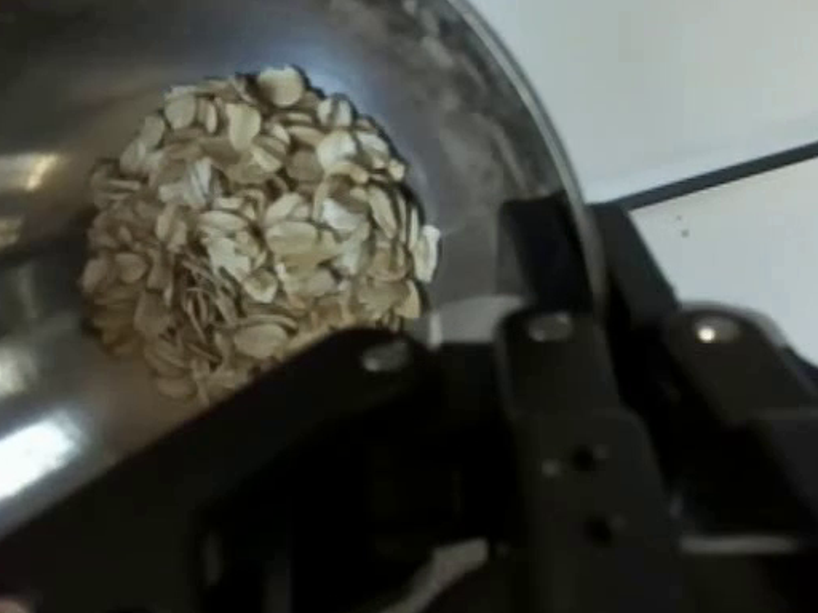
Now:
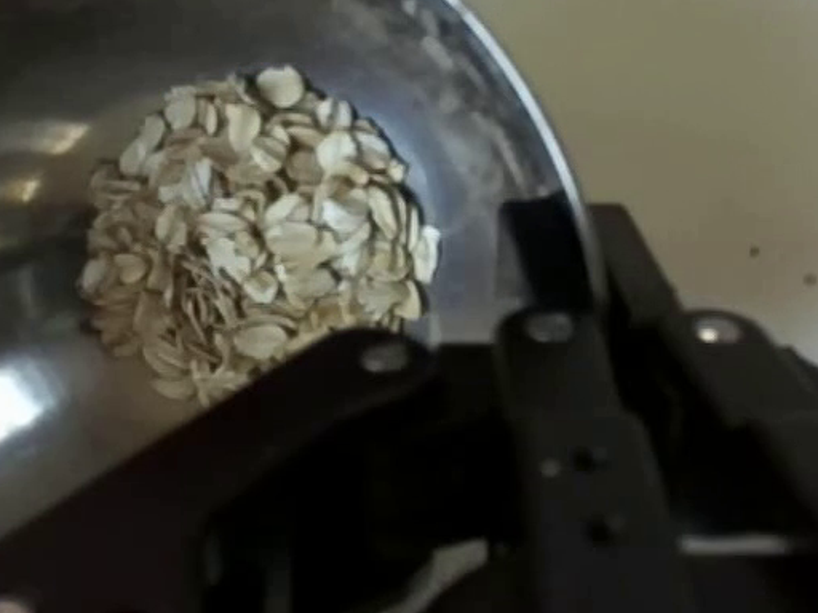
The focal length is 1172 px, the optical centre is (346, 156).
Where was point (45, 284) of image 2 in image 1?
moved
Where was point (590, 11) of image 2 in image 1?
hidden
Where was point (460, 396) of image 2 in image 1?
on the gripper
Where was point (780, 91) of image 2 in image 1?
hidden
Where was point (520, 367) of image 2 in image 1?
on the gripper
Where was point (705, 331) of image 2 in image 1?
on the gripper
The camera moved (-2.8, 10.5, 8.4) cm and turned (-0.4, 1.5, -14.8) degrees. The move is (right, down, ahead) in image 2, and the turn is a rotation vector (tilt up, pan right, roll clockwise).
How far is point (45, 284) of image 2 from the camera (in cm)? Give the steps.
Same point in image 1: it moved, so can't triangulate
Estimated depth ≈ 21.1 cm
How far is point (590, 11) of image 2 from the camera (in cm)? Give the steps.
Same point in image 1: hidden, so can't triangulate
Estimated depth ≈ 21.9 cm
